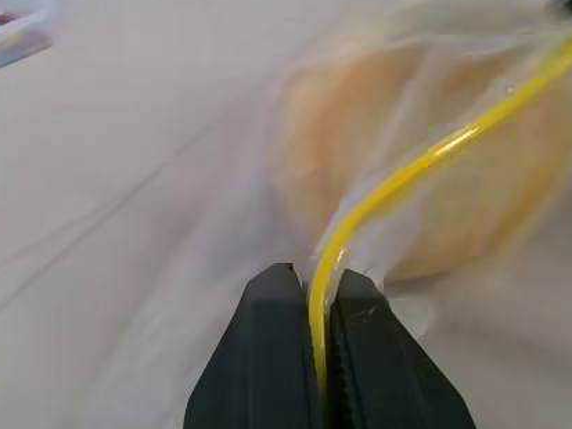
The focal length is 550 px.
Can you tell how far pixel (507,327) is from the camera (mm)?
164 mm

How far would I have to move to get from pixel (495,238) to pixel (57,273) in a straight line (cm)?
15 cm

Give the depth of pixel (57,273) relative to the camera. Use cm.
18 cm

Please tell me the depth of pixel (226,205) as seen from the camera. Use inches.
8 in

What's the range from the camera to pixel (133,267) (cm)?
18 cm

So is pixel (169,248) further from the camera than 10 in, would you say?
no

